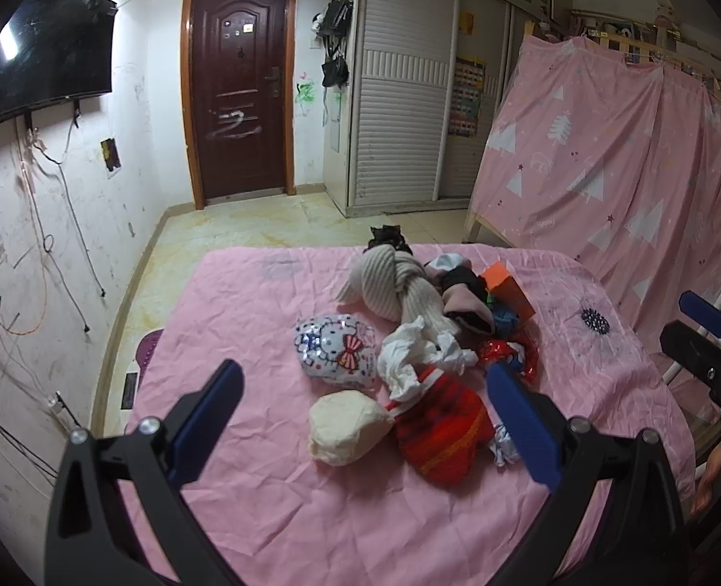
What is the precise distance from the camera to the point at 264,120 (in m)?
2.008

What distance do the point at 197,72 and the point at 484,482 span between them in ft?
8.661

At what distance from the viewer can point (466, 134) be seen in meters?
2.043

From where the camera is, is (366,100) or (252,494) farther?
(366,100)

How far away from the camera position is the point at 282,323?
0.272 m

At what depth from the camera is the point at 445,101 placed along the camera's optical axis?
5.786ft

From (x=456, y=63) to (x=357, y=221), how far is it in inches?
58.04

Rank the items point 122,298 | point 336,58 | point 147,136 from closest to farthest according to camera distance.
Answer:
point 122,298 → point 336,58 → point 147,136

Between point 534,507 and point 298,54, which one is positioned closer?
point 534,507

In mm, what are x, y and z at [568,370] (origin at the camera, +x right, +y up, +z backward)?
(211, -81, -238)

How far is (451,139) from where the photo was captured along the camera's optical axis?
2.029 meters

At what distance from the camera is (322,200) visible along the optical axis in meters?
2.396

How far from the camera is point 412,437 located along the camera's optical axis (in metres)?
0.177

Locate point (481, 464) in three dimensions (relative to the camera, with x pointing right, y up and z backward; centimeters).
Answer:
(8.6, -12.3, -17.2)

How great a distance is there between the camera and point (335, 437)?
0.156m

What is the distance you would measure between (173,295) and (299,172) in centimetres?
155.6

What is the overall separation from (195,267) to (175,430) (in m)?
1.807

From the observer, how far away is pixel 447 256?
0.917 ft

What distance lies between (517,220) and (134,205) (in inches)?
92.41

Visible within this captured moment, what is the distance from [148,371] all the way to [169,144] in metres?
2.409

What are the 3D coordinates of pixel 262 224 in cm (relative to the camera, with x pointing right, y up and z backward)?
(-71.5, 49.2, -202.1)

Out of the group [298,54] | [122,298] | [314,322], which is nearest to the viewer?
[314,322]

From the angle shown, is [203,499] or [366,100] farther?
[366,100]
